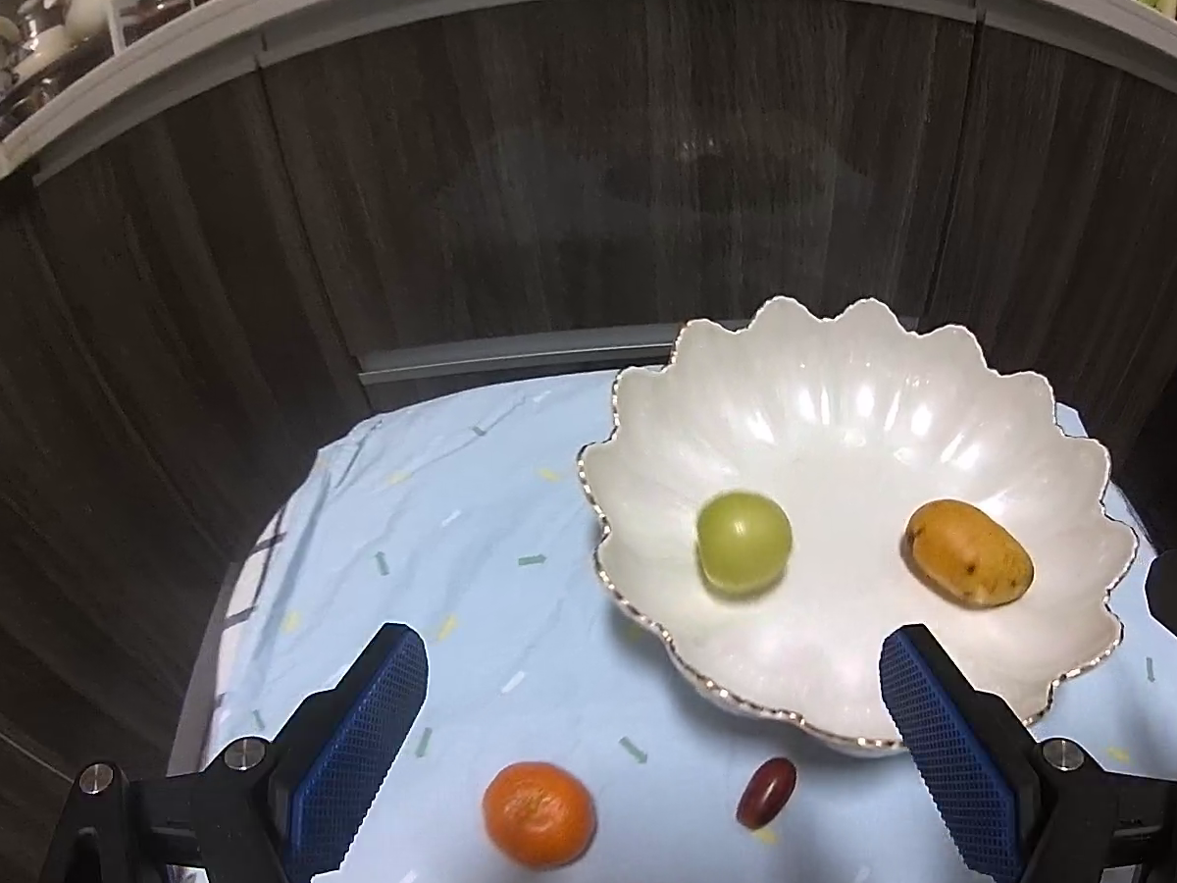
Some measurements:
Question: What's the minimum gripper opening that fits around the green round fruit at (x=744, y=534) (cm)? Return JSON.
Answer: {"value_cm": 4.5}

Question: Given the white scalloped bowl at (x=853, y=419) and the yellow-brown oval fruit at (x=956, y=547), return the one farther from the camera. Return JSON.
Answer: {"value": "white scalloped bowl"}

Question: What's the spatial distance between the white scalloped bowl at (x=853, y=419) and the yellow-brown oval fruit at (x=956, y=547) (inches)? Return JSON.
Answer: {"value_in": 4.8}

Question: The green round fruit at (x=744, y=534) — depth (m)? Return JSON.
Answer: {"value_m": 0.273}

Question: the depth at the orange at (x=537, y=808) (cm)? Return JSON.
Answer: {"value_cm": 20.0}

